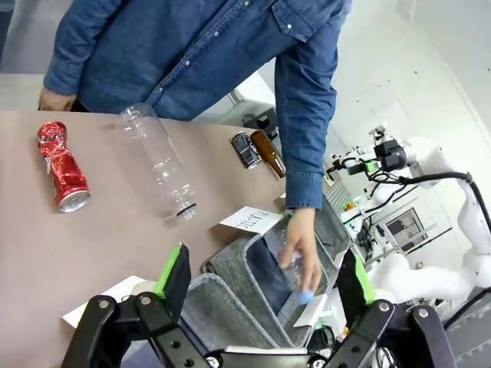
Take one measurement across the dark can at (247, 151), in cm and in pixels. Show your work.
Real size ≈ 11.4 cm
Endpoints: (237, 133), (255, 165)
Size in pixels = √((255 − 237)² + (165 − 133)²) = 37 px
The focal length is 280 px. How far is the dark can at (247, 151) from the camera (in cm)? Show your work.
Depth = focal length × real size ÷ size in pixels = 280 × 11.4 ÷ 37 = 86.3 cm
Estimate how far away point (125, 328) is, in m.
0.09
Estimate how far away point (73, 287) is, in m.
0.30
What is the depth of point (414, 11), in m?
2.52
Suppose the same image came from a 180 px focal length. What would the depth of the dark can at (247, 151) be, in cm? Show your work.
Depth = focal length × real size ÷ size in pixels = 180 × 11.4 ÷ 37 = 55.5 cm
